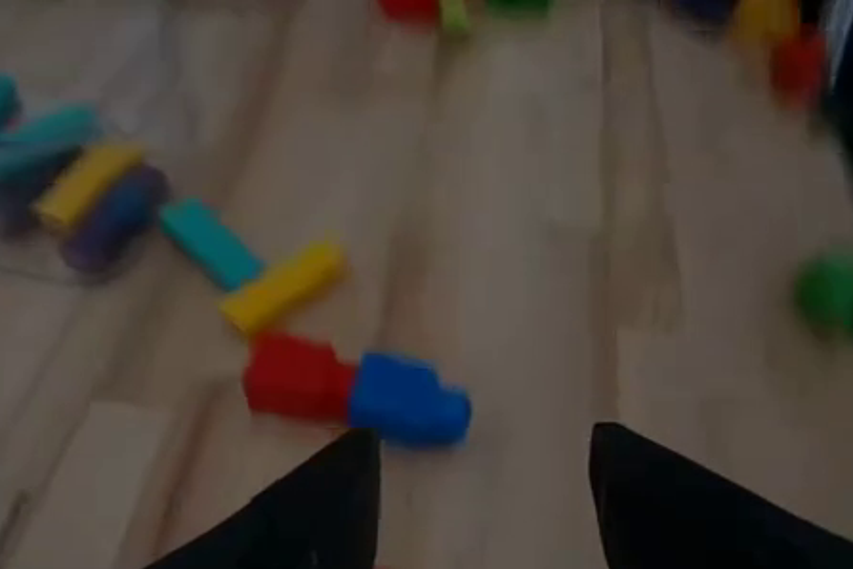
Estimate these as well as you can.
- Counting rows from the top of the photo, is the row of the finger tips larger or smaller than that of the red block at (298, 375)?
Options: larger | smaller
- larger
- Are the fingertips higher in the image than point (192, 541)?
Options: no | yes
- yes
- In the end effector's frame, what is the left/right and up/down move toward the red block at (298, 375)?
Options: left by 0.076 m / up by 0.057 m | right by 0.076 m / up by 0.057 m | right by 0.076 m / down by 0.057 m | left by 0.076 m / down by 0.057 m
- left by 0.076 m / down by 0.057 m
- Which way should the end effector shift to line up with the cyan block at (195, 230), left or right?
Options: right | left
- left
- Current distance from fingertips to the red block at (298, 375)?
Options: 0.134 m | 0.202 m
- 0.202 m
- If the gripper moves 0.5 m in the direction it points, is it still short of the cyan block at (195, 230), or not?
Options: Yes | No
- No
